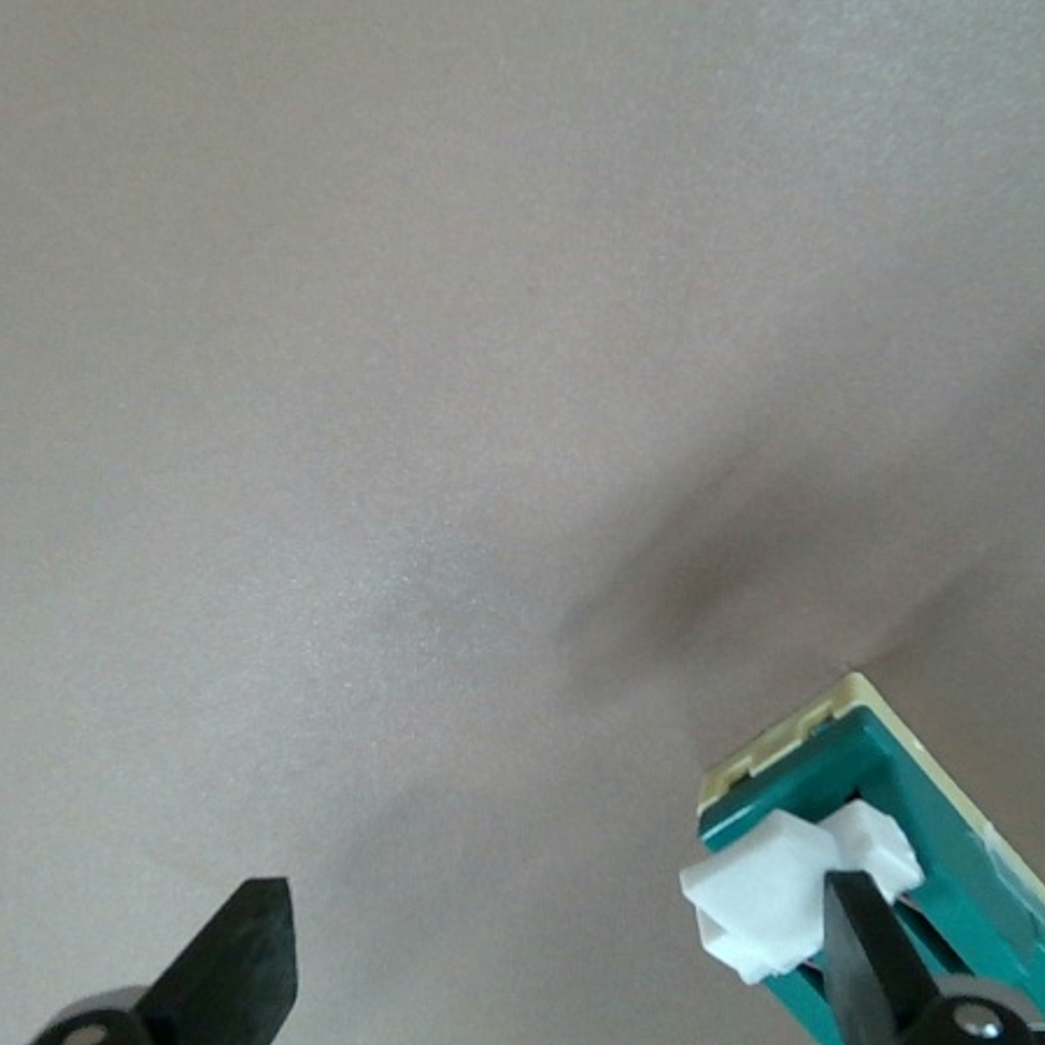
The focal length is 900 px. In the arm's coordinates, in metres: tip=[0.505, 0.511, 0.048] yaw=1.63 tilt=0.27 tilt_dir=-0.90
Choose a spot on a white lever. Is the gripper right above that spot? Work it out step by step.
White lever: pixel (764, 894)
Going straight down, the gripper lands at: (616, 763)
Gap right in the image ≈ 0.037 m
Gap up in the image ≈ 0.003 m
Image right, in the arm's axes = (cos(yaw), sin(yaw)) = (cos(1.63), sin(1.63)) = (-0.059, 0.998)
Image up, in the arm's axes = (-sin(yaw), cos(yaw)) = (-0.998, -0.059)
Move = gap right × image right + gap up × image up = 0.037 × (-0.059, 0.998) + 0.003 × (-0.998, -0.059) = (-0.005, 0.037) m
New position = tip + move = (0.505, 0.511) + (-0.005, 0.037) = (0.500, 0.548) m
Distance to move = √((-0.005)² + 0.037²) = 0.037 m
Lined up (within 0.02 m)? 0.037 ≥ 0.02, so no
